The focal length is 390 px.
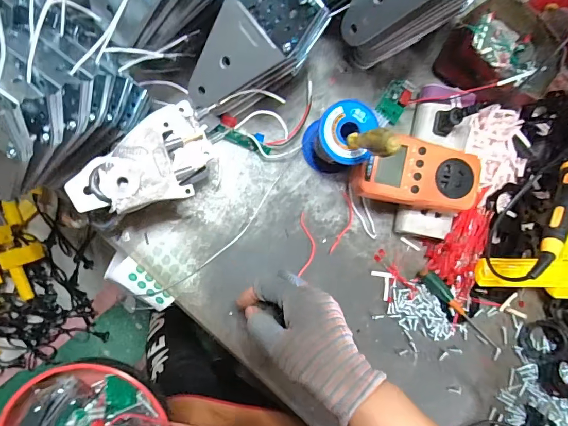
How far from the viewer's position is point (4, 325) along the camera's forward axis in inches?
38.86

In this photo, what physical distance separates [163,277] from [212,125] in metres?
0.171

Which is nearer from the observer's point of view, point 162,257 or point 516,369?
point 162,257

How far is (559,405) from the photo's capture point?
499 mm

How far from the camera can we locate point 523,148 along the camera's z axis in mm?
501

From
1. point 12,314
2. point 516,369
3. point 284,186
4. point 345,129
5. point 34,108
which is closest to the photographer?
point 34,108

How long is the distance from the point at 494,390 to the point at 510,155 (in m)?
0.283

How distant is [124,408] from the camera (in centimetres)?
37.0

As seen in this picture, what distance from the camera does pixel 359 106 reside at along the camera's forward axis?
16.22 inches

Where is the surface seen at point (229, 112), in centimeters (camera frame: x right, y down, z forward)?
(-6.0, -10.6, 41.9)

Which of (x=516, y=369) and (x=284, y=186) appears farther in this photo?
(x=516, y=369)

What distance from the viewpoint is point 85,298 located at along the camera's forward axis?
3.543ft

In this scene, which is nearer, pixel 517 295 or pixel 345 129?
pixel 345 129

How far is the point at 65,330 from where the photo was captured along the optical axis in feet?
3.464

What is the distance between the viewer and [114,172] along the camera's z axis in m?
0.324

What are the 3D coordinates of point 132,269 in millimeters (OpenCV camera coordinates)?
(-166, 62, 407)

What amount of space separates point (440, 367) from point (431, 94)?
32.1cm

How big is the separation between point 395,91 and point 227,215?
0.783 feet

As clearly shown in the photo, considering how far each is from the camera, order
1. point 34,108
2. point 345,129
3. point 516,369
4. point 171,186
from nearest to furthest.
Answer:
1. point 34,108
2. point 171,186
3. point 345,129
4. point 516,369

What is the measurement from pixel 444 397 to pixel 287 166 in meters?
0.335

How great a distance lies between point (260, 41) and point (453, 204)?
0.254 metres

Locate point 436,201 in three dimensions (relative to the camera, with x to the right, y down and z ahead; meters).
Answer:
(0.156, -0.011, 0.427)

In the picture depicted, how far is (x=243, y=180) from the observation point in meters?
0.439
